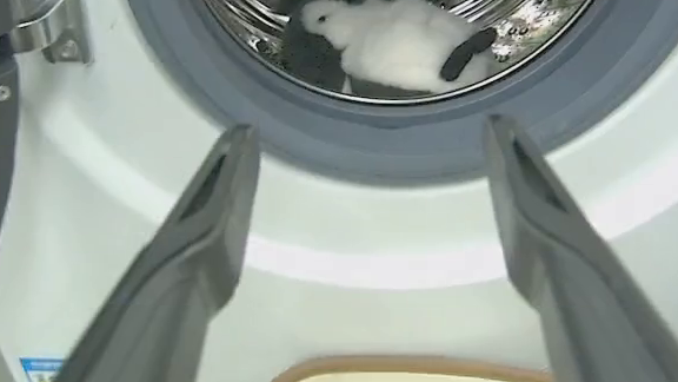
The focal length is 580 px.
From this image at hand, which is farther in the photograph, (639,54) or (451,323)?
(451,323)

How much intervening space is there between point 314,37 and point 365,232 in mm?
219

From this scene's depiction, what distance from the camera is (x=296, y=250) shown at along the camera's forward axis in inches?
17.11

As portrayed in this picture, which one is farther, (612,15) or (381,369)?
(381,369)

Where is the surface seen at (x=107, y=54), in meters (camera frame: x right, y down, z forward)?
(-0.138, -0.081, 0.338)

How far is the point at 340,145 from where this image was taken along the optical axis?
0.39 m

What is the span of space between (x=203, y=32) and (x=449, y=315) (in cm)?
28.2

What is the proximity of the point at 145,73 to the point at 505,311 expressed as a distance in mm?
318

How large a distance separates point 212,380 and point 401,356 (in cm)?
15.8

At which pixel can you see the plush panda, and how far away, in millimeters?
(394, 45), 509 millimeters

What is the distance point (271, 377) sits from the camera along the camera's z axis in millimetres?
512

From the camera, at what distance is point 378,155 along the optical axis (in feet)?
1.28

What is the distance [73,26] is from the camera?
0.32 m

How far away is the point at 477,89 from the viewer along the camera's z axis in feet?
1.46

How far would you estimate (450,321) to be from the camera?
46.8 centimetres

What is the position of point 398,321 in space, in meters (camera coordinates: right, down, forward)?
(0.045, 0.099, 0.467)

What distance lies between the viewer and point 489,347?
1.610 feet
